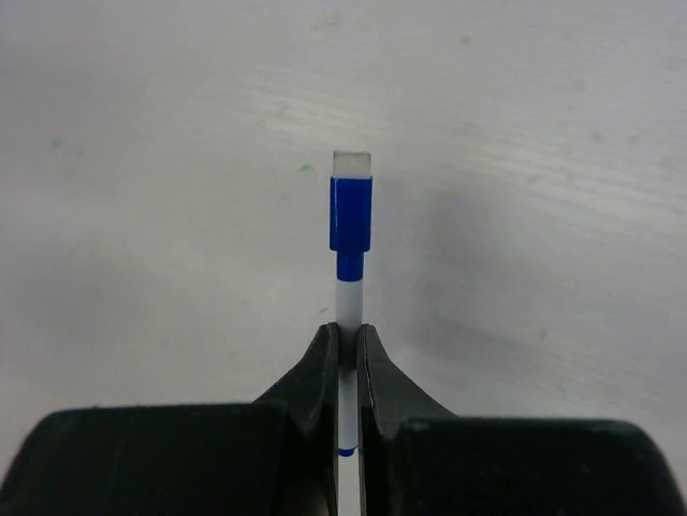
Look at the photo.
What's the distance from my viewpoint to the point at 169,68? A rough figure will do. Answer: 22 cm
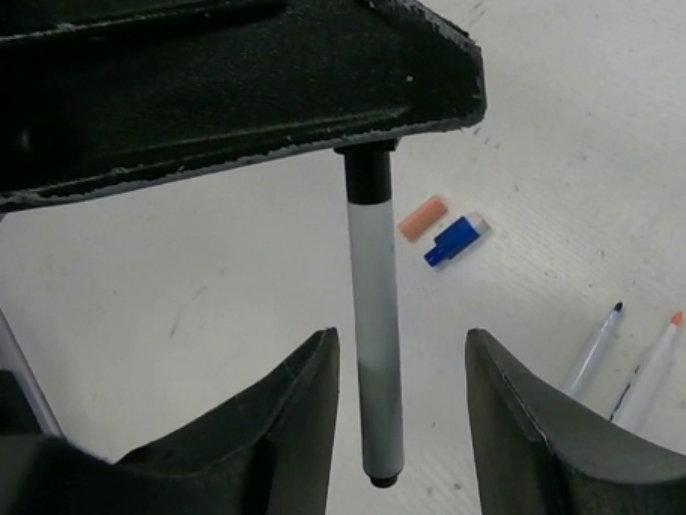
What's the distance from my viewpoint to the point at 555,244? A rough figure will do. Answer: 31 cm
